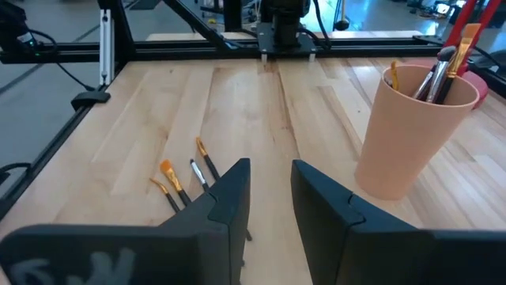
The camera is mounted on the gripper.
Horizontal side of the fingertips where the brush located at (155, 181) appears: left
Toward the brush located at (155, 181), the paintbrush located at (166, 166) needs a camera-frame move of 0.009 m to the left, 0.017 m down and 0.015 m back.
